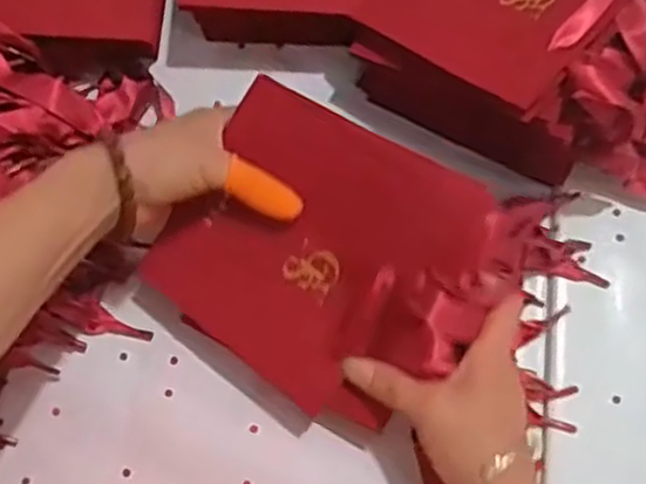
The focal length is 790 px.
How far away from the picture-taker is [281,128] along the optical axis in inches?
17.39

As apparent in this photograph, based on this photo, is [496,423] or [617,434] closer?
[496,423]

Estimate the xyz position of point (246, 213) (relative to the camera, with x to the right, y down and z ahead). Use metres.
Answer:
(-0.044, -0.016, 0.453)

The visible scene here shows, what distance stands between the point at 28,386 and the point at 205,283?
0.439 feet

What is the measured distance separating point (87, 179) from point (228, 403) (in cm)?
17.5

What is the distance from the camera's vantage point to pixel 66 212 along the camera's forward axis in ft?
1.244

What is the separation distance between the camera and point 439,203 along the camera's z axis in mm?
421

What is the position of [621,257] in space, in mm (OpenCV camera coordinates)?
(193, 10, 510)

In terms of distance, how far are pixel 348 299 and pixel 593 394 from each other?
17.4 centimetres

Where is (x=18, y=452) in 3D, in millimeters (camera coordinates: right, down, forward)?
(-188, 131, 486)

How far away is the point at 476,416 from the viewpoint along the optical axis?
0.413 metres

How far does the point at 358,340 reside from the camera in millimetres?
442

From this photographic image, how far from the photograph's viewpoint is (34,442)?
1.602ft

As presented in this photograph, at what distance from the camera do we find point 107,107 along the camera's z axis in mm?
521

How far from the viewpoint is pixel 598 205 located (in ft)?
1.717

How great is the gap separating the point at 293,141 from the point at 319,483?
0.677 ft

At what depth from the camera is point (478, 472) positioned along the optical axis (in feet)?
1.306

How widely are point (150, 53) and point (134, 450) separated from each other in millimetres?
274

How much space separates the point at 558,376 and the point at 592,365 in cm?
2.2
